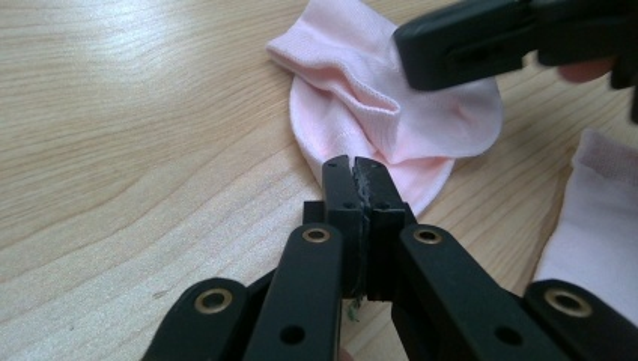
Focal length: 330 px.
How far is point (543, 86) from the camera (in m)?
0.185
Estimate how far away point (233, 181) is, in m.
0.108
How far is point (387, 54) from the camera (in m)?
0.131
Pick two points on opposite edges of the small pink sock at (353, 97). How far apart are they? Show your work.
Real size ≈ 8.7 cm
Opposite edges: (268, 47), (453, 157)
Size in the image = √((453 − 268)² + (157 − 47)²) = 215 px
